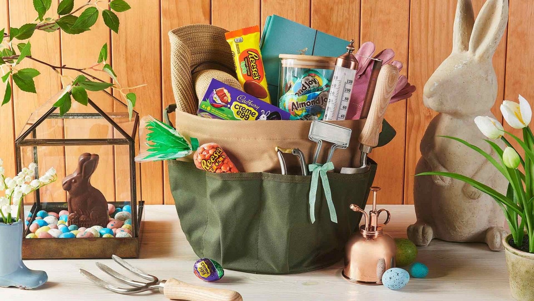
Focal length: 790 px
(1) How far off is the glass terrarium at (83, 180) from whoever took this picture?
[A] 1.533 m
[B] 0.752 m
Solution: A
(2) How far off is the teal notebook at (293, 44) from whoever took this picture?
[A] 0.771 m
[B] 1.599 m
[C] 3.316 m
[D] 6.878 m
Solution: B
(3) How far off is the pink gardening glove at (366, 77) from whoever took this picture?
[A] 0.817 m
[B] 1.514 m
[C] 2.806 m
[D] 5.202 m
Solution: B
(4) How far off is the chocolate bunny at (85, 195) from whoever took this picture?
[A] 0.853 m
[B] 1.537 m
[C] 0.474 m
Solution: B
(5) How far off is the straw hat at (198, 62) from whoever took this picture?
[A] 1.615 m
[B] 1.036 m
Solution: A
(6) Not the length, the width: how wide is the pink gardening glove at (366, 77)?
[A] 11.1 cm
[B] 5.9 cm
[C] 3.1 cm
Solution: A
